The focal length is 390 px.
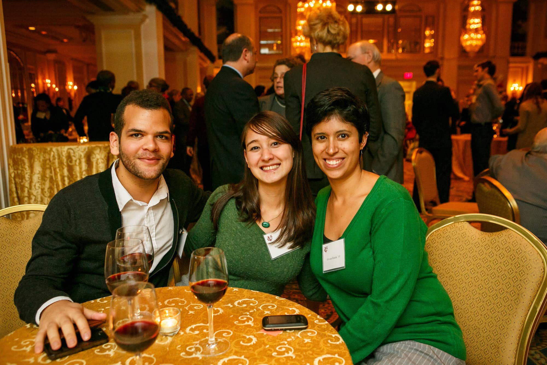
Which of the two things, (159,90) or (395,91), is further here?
(159,90)

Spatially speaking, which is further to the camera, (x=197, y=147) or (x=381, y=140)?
(x=197, y=147)

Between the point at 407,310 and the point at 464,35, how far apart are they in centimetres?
1098

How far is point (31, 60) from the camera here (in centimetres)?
1130

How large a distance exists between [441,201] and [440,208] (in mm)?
1108

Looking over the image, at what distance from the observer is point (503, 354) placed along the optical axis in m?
1.36

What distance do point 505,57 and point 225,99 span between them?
572 inches

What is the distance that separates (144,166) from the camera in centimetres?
154

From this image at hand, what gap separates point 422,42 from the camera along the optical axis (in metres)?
14.4

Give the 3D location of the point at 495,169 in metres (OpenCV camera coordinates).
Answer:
(1.44, -0.09, 2.55)

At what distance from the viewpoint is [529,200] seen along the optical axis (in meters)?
2.28

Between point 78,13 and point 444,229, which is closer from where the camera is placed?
point 444,229

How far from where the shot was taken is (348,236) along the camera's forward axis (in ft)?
4.68

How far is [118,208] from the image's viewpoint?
1506 millimetres

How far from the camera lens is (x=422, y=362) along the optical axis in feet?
4.09

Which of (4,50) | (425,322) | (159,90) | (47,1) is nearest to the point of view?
(425,322)

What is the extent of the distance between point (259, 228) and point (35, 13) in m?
8.08

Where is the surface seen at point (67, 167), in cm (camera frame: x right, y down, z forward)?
(-171, -12, 327)

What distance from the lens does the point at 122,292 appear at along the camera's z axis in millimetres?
830

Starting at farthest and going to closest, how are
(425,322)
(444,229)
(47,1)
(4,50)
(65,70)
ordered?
(65,70) > (47,1) > (4,50) > (444,229) > (425,322)

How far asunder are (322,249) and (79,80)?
1565 cm

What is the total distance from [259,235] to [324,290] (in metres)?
0.38

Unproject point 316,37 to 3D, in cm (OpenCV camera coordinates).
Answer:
(29, -96, 262)
